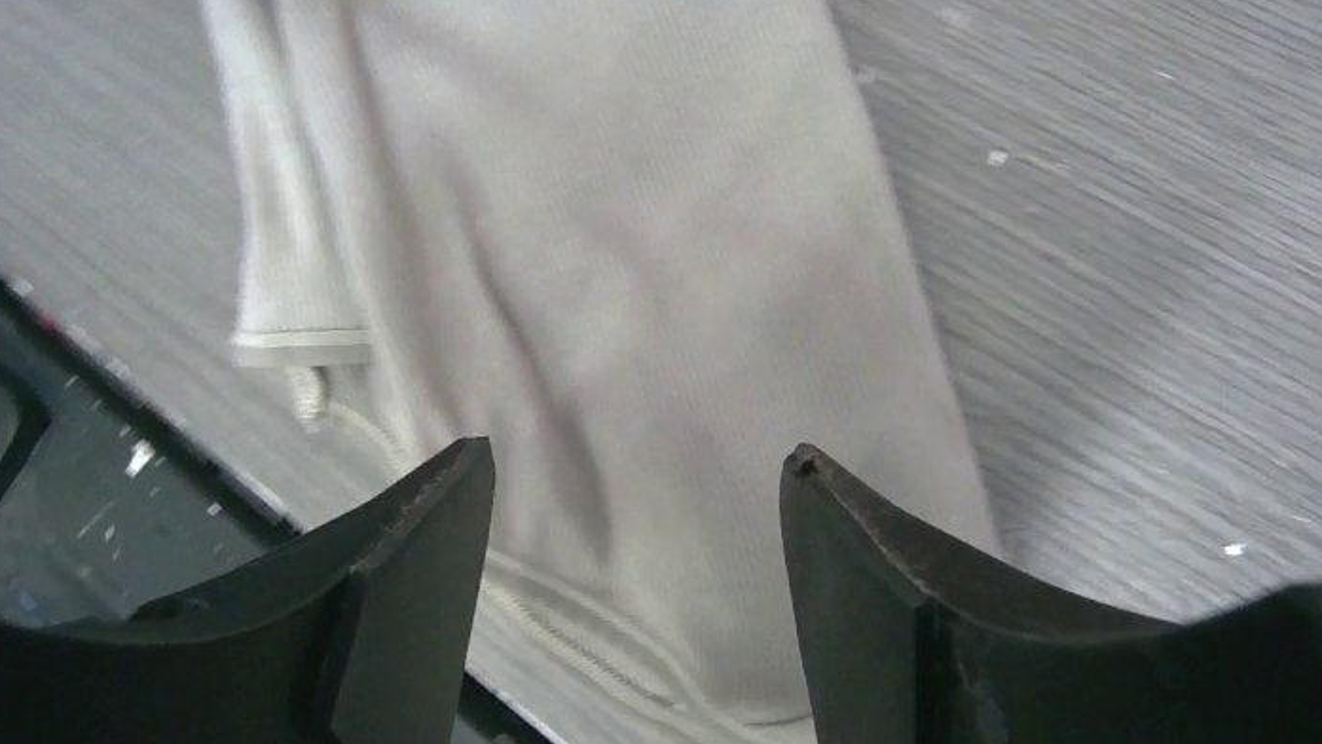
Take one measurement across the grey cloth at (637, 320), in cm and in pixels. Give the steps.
Real span ≈ 14.8 cm
Edges: (343, 411), (903, 239)
Apparent span = √((903 − 343)² + (411 − 239)²) = 586 px
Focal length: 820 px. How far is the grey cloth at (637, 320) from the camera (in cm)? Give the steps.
Distance = focal length × real span / apparent span = 820 × 14.8 / 586 = 20.7 cm
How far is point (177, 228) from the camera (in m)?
0.235
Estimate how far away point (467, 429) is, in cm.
21.0
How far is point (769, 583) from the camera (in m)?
0.190
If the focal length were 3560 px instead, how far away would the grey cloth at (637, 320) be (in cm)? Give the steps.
Distance = focal length × real span / apparent span = 3560 × 14.8 / 586 = 89.9 cm
